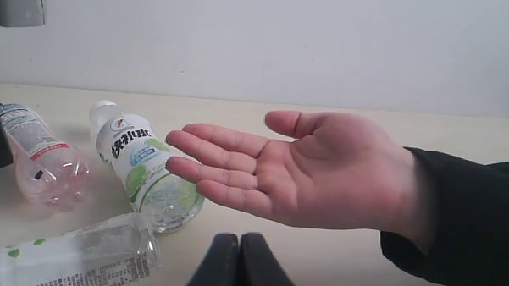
**How far should you strafe to line up with the green-lime bottle at (149, 172) in meters?**
0.077 left

**How far away along the pointing direction is the green-lime bottle at (149, 172) from the gripper fingertips in meters? Just the number.**
0.252

